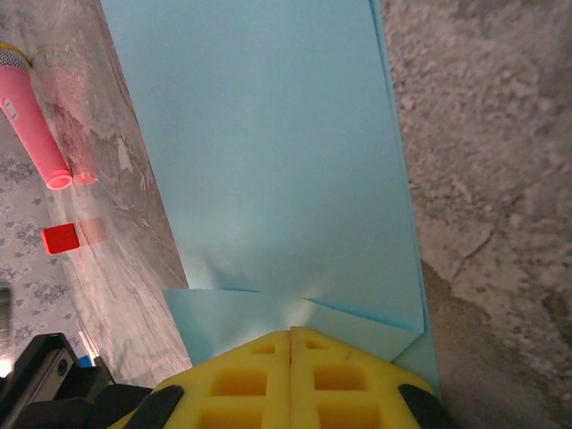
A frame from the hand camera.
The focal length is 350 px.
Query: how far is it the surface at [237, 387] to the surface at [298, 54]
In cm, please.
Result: 7.0 centimeters
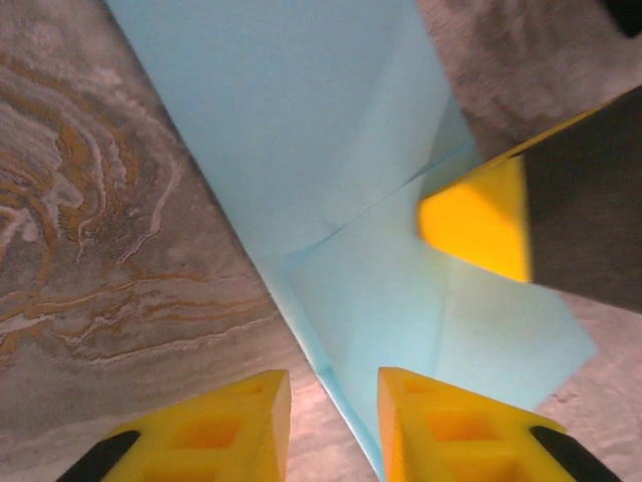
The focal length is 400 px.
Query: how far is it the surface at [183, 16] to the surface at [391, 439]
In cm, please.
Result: 11.7 centimeters
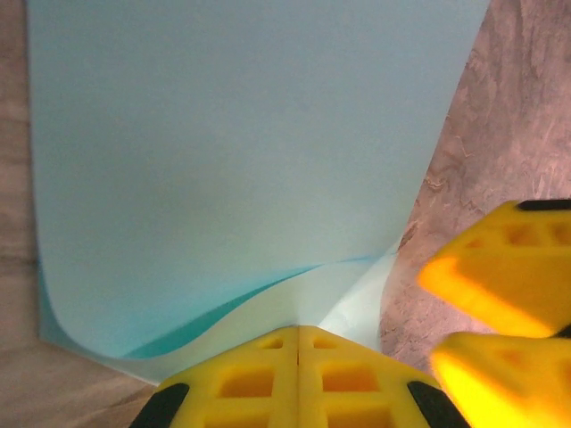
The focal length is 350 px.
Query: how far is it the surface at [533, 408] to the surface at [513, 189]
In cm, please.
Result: 18.1 centimeters
